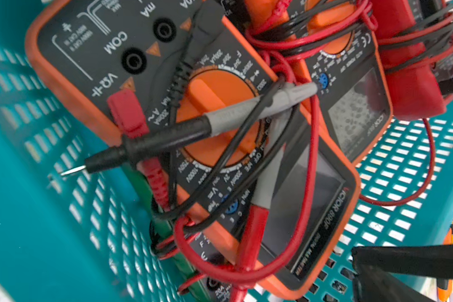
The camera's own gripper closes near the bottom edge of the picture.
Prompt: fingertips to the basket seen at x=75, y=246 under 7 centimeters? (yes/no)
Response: Yes.

